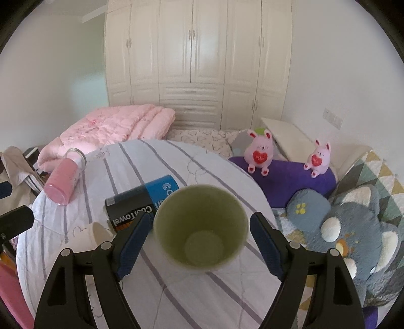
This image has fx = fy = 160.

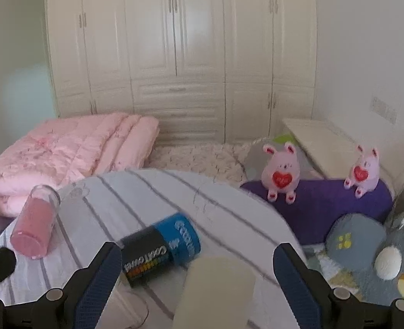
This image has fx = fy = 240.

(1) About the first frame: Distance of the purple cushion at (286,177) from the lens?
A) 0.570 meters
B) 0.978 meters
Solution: A) 0.570 meters
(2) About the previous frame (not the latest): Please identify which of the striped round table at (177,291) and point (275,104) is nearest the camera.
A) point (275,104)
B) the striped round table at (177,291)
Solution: B) the striped round table at (177,291)
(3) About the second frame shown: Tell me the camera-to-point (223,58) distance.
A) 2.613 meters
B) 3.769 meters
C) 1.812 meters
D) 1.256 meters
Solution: C) 1.812 meters
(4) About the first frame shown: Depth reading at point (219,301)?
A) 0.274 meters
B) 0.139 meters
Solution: B) 0.139 meters
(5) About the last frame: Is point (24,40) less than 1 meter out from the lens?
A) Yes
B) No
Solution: B) No
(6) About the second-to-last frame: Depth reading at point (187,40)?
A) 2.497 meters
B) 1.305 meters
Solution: B) 1.305 meters
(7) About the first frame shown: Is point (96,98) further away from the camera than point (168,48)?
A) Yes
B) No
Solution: A) Yes
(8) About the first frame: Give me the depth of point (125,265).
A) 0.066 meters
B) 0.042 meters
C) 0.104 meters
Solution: A) 0.066 meters
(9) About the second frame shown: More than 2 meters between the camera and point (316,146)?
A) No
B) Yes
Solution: A) No
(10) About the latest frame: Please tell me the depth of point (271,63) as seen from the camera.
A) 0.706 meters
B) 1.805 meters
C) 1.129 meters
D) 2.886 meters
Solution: B) 1.805 meters
